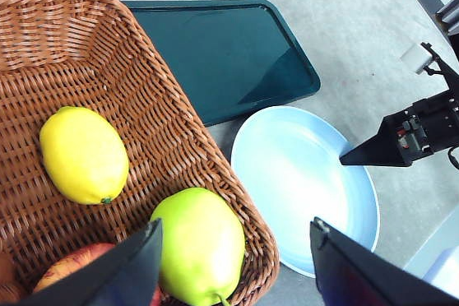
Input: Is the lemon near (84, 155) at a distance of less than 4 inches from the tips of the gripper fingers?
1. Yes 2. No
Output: 2. No
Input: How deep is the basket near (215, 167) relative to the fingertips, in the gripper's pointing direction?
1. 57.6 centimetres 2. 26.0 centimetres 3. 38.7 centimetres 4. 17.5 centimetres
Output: 4. 17.5 centimetres
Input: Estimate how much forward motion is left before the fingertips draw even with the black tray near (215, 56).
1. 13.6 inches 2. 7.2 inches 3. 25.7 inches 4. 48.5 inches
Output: 1. 13.6 inches
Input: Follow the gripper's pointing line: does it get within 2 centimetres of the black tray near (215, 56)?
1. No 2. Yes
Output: 1. No
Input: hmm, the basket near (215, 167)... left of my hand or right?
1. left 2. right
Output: 1. left
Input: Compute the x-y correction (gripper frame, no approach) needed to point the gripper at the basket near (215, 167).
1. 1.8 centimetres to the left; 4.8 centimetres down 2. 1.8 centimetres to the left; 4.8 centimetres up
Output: 1. 1.8 centimetres to the left; 4.8 centimetres down
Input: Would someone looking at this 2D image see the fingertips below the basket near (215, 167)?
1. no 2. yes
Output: 2. yes
